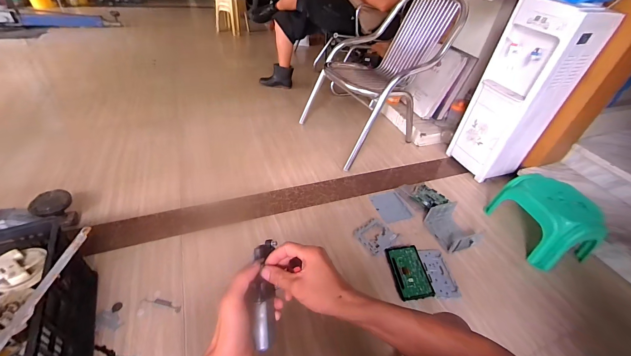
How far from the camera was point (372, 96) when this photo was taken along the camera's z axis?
51.55 inches

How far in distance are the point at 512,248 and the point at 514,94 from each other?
640 millimetres

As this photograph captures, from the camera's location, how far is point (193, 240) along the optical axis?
110.7 centimetres

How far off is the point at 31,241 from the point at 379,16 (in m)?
1.88

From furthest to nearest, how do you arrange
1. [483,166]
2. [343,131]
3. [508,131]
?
[343,131] > [483,166] > [508,131]

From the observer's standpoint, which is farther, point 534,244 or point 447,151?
point 447,151

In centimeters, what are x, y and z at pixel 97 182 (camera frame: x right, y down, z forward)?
(-100.4, 2.0, 130.5)

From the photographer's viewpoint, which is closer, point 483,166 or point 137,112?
point 483,166

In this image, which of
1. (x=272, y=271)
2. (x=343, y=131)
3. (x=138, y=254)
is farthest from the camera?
(x=343, y=131)

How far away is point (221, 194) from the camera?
1277mm

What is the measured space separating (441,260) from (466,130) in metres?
0.69

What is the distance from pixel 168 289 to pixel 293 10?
163.3 centimetres

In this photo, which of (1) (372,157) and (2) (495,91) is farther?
(1) (372,157)

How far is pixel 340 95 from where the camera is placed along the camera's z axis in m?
1.91

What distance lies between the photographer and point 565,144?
1.18 metres

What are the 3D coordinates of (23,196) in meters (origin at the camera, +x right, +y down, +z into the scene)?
(-1.179, 0.076, 1.145)

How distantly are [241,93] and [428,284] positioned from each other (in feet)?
5.49

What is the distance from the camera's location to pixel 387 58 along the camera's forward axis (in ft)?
5.01

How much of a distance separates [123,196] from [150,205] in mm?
139

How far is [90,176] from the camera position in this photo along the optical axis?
4.350ft

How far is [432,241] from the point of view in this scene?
3.752ft

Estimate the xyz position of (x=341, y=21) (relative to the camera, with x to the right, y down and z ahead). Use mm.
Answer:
(158, -965, 1750)

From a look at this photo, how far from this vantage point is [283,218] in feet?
3.94
